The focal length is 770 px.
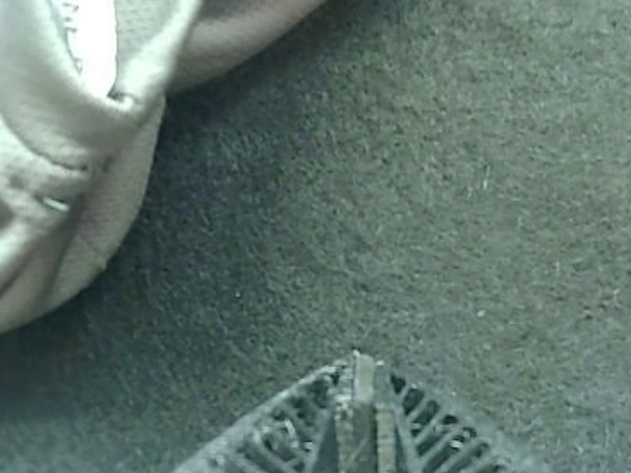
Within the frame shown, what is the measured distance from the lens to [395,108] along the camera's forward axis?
0.14 metres

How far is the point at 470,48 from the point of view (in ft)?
0.46

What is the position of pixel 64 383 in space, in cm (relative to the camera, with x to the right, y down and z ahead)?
(-4.5, 2.7, 14.7)

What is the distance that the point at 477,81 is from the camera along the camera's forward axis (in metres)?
0.14

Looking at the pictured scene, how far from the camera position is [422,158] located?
139 mm

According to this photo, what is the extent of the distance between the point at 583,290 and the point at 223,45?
77 millimetres

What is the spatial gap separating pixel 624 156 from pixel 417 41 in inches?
1.69

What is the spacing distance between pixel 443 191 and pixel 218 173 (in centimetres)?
4.2

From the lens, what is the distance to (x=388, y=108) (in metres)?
0.14

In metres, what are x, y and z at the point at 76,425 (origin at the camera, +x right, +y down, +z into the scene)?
(-0.042, 0.034, 0.146)

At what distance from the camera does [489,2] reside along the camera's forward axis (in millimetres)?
140

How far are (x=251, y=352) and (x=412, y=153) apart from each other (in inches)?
1.81

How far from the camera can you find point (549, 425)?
127mm

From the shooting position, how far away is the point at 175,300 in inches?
5.71

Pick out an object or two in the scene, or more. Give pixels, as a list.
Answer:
- grey-brown shirt (16, 83)
